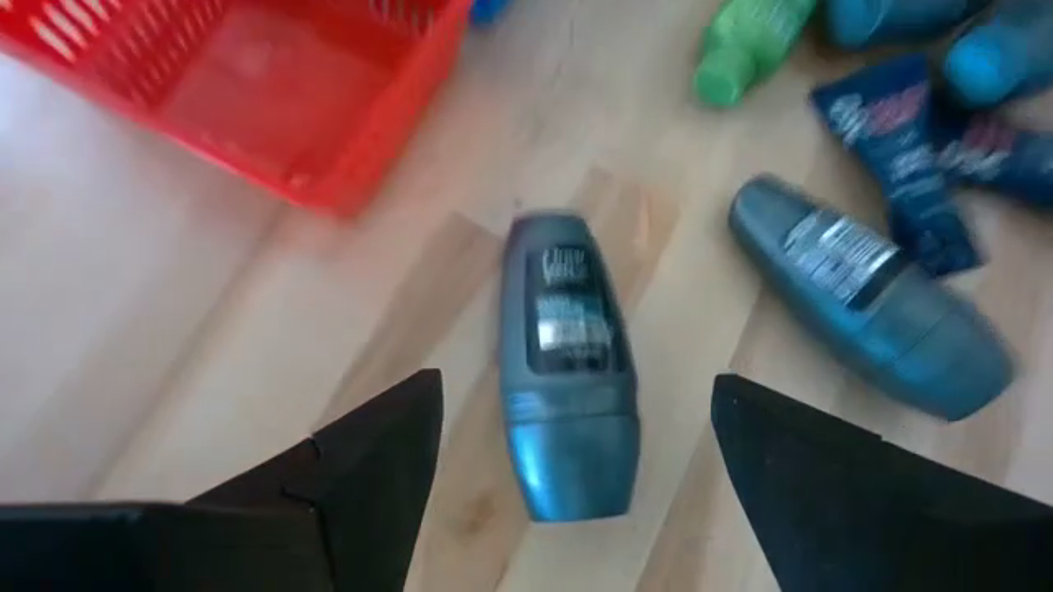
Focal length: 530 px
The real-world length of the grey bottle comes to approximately 111 millimetres.
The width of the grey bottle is 46 millimetres.
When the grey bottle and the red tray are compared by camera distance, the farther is the red tray.
